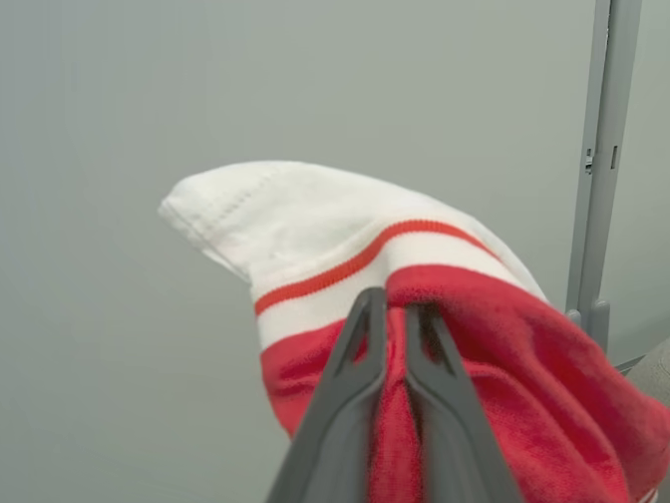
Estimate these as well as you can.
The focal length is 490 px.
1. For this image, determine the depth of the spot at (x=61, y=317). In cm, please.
roughly 49.0 centimetres
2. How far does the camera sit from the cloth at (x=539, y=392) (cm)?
roughly 9.8 centimetres
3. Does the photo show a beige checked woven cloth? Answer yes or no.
no
